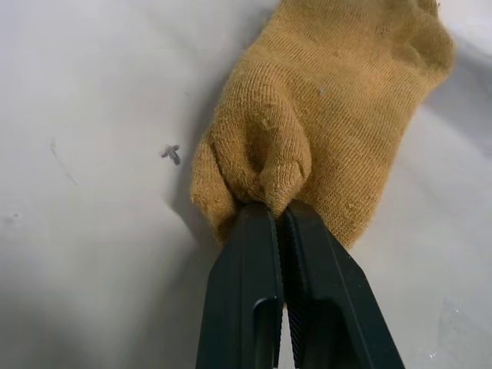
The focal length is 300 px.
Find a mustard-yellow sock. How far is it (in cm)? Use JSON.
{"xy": [320, 100], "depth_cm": 11.1}
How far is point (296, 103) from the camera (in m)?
0.108
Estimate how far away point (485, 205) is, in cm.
12.9
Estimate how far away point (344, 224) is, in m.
0.096
